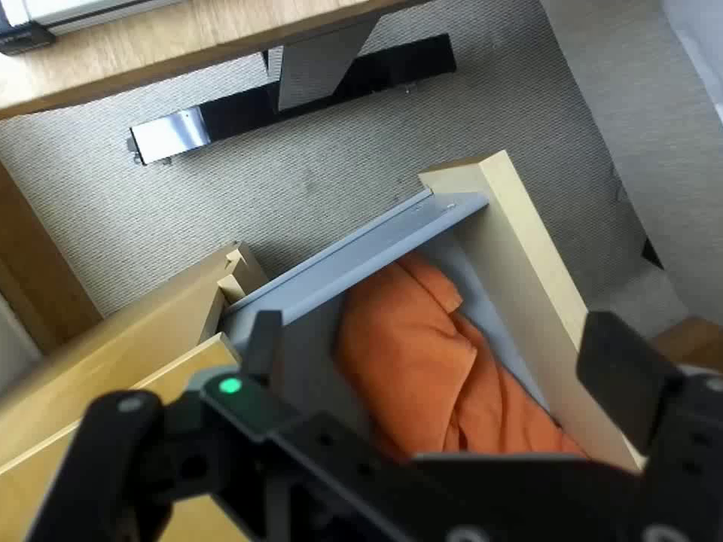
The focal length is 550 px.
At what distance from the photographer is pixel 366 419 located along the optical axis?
0.68m

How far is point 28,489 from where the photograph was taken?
1.286 ft

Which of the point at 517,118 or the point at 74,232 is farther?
the point at 517,118

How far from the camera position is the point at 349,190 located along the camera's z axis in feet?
3.72

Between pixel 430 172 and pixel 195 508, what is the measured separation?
0.40 meters

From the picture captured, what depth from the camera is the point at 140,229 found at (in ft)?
3.54

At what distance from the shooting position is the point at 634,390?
136 millimetres

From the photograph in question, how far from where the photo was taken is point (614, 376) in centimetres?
14.5

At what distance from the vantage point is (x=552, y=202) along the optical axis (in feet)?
3.92

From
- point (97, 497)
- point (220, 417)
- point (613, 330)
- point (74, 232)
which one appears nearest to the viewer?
point (97, 497)

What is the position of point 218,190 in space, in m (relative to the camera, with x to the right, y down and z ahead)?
(-0.288, -0.163, 1.094)

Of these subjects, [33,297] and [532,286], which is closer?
[532,286]

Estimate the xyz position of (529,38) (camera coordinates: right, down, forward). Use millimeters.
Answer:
(333, -465, 1132)

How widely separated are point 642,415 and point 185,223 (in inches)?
41.56

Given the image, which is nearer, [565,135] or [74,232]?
[74,232]

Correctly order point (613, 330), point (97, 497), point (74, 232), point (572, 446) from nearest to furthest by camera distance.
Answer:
point (97, 497)
point (613, 330)
point (572, 446)
point (74, 232)

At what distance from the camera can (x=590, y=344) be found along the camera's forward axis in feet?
0.52

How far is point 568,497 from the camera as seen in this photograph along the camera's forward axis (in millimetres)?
89

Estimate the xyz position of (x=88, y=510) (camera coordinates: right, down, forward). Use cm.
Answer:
(-4.0, 3.5, 7.9)

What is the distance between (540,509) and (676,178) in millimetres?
976

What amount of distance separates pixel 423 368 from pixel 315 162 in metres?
0.64

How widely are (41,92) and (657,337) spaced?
122.0 cm

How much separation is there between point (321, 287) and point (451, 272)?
8.44 inches
